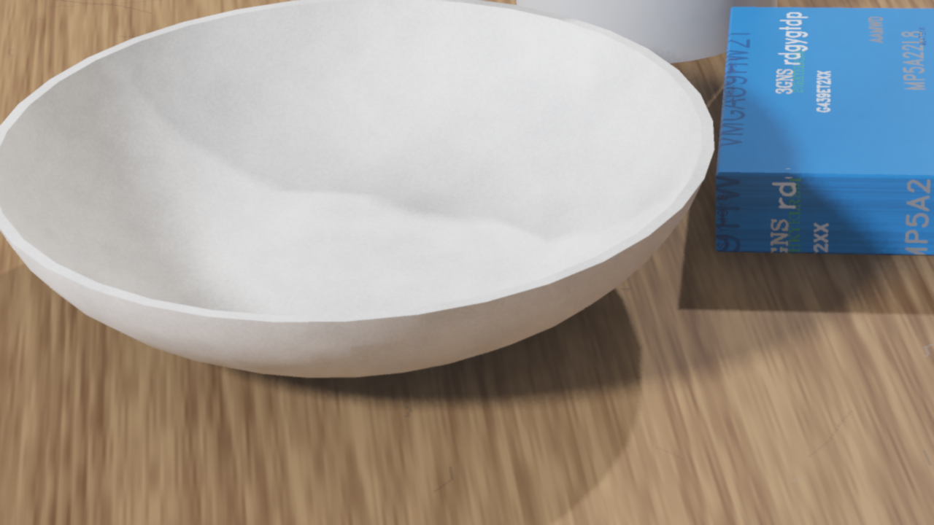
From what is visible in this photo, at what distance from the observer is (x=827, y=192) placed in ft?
2.383

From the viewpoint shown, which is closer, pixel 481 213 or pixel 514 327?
pixel 514 327

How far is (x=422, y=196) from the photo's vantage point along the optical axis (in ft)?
2.510

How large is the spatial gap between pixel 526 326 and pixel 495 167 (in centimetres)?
12.0

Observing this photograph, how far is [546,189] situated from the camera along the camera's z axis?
75.6 centimetres

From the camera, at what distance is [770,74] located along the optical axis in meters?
0.779

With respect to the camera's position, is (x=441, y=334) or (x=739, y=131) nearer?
(x=441, y=334)

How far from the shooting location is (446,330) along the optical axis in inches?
25.26

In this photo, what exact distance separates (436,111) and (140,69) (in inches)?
3.24

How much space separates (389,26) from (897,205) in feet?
0.513

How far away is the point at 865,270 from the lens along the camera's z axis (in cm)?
72.7

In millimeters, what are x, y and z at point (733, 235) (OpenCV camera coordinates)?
(69, -7, 736)

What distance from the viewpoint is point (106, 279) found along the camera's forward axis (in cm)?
71.5

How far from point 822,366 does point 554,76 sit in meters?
0.131

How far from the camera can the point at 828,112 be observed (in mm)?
756

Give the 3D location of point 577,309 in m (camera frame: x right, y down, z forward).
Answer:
(0.026, 0.011, 0.666)

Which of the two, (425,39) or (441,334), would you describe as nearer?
(441,334)
